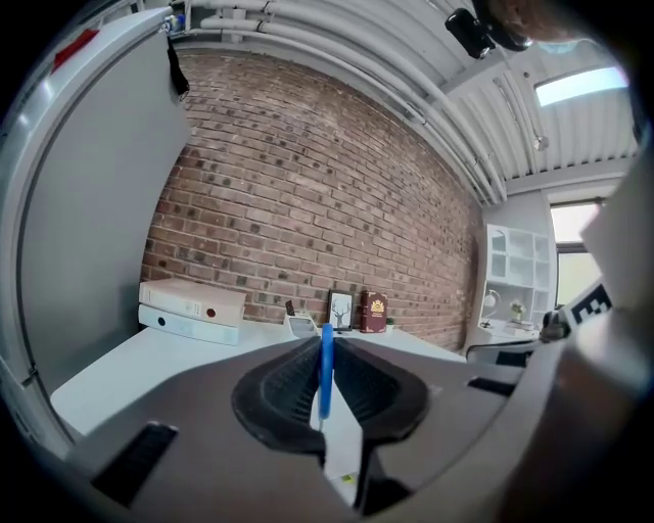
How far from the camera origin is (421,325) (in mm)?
1110

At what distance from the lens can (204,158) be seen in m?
0.54

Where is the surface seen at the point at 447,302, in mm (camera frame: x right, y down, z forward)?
(1210, 420, 1293)

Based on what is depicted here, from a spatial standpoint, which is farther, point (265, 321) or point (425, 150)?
point (425, 150)

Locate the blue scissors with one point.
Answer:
(325, 367)

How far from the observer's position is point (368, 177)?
35.28 inches

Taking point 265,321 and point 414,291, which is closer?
point 265,321

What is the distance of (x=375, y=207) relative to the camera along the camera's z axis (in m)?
0.91

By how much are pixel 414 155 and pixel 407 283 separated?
3.750 feet

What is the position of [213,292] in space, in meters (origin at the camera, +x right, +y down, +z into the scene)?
(-0.412, 0.114, 0.481)

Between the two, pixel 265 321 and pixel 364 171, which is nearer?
pixel 265 321

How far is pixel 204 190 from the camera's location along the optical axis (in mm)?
551

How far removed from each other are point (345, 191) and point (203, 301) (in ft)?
2.72

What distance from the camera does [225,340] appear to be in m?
0.38

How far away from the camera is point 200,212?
549 mm

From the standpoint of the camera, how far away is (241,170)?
61.4 cm

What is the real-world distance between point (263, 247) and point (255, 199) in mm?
226

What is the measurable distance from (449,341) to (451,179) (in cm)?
191.4
